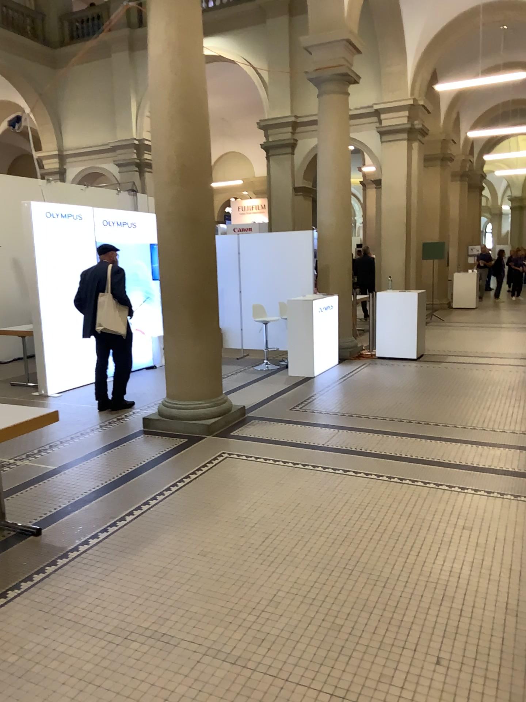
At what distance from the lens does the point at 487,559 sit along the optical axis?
293cm

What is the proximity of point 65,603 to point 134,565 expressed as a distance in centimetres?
40

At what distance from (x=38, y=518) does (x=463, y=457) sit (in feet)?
9.62

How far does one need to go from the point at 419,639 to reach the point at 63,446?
342cm

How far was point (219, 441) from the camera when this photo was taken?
4.82 m

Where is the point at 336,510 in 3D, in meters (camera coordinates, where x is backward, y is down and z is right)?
(-3.56, 0.98, 0.44)

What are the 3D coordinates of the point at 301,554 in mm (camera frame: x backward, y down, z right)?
(-3037, 1068, 194)

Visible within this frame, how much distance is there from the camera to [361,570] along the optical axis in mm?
2861

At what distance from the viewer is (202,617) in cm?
253

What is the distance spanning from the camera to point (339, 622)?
2461 millimetres

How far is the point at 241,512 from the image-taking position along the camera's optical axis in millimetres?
3551

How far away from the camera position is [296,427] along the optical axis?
4992 mm

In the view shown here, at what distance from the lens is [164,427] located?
497 centimetres

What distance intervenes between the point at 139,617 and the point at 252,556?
2.26 feet

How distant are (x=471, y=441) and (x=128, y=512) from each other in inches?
104

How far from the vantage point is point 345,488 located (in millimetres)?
3883

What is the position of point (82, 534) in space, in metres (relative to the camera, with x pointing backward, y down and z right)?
(-3.32, 1.06, -1.04)

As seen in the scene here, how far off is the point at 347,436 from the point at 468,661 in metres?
2.60
